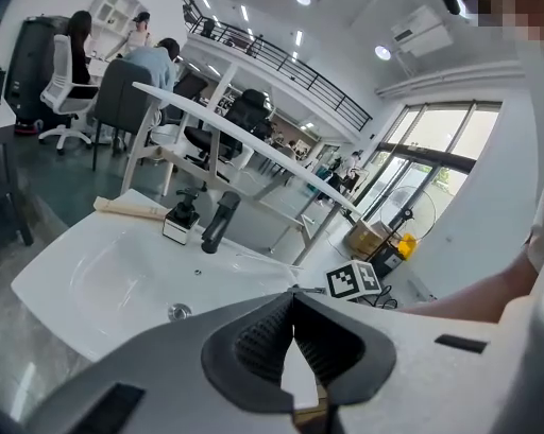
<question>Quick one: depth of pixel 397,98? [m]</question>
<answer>Approx. 3.668 m.</answer>
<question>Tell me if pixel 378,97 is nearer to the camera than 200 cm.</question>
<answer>No.</answer>
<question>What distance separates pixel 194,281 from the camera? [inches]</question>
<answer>Approx. 14.2 in.</answer>
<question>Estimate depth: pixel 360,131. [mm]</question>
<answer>Approx. 4893 mm.</answer>
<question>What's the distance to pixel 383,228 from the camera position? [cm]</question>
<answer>Approx. 250.6 cm.</answer>
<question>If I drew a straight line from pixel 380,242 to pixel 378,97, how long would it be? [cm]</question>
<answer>Approx. 537.6 cm.</answer>
